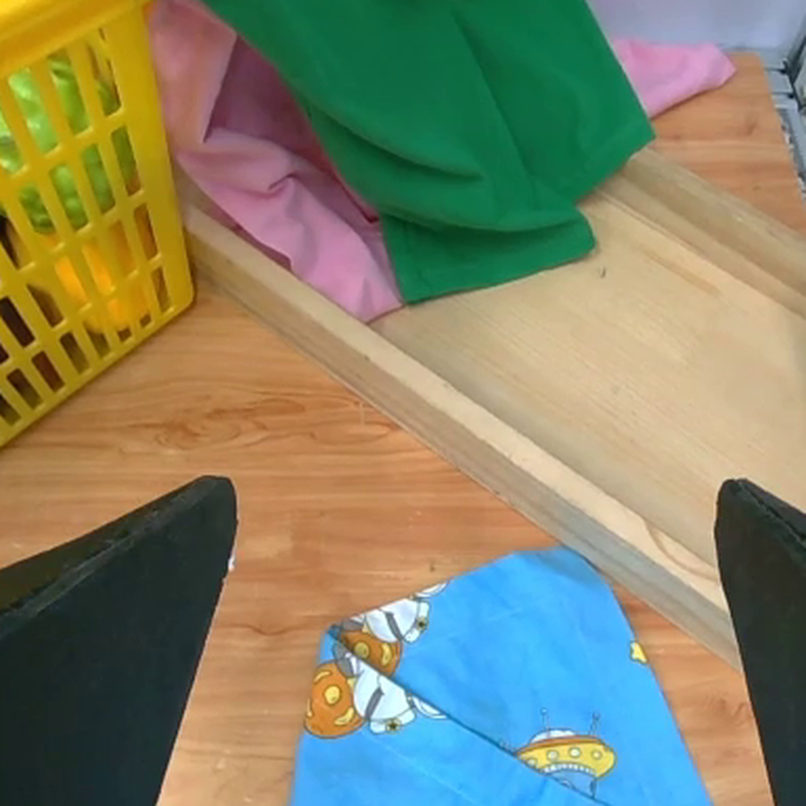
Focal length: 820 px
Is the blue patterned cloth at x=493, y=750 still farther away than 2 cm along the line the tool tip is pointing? Yes.
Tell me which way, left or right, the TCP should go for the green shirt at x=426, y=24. Left.
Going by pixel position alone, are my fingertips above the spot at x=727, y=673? Yes.
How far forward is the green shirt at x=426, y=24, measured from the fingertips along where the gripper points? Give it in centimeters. About 39.0 cm.
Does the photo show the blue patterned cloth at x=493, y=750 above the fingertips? No.
